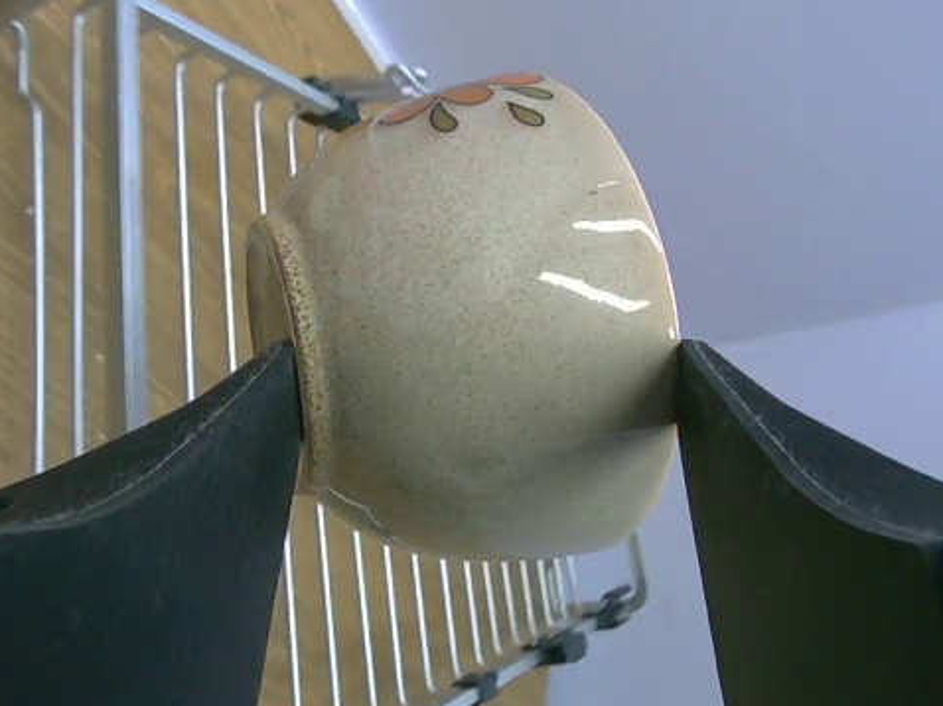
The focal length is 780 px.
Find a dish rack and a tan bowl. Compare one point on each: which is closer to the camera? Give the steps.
Dish rack: pixel (389, 635), depth: about 43.3 cm
Tan bowl: pixel (460, 267), depth: about 13.4 cm
Depths: 13.4 < 43.3
Closer: tan bowl
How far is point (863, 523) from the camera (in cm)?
6.4
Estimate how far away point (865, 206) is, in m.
0.65
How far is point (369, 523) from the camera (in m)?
0.14
